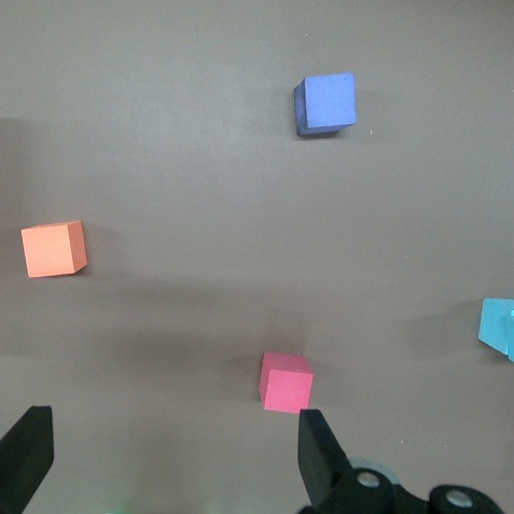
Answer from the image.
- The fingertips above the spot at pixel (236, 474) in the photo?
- yes
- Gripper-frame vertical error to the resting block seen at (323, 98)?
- up 0.223 m
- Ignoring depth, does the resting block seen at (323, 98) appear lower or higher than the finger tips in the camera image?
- higher
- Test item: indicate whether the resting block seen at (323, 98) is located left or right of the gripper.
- right
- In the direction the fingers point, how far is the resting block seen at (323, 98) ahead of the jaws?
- 0.348 m
